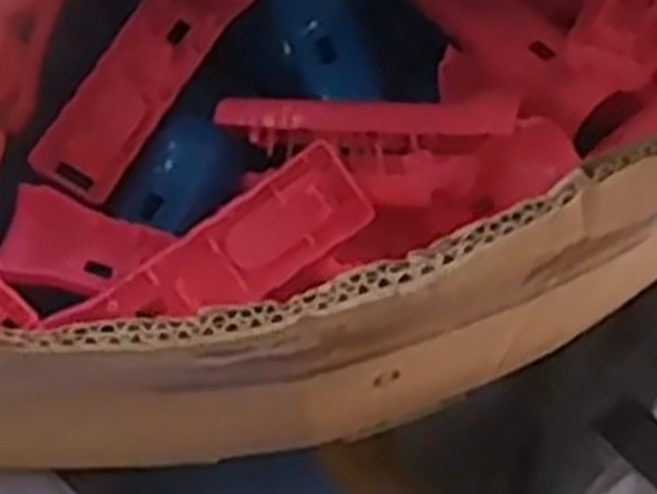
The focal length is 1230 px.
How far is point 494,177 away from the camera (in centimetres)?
55.3

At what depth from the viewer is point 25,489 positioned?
0.616 meters

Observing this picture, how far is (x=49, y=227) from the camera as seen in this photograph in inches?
22.70

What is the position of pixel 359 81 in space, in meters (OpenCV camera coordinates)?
(0.016, -0.087, 0.637)

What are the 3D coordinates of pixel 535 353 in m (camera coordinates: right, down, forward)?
(0.098, 0.050, 0.590)

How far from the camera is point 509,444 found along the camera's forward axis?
3.380 feet

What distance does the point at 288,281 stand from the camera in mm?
539

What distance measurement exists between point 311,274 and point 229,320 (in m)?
0.197

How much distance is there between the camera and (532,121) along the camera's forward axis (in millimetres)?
541

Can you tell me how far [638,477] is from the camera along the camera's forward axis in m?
0.566

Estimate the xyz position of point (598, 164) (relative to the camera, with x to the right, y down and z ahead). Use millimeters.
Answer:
(78, -24, 356)

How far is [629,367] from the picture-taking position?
0.838 meters

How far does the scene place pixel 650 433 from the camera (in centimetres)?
58.0
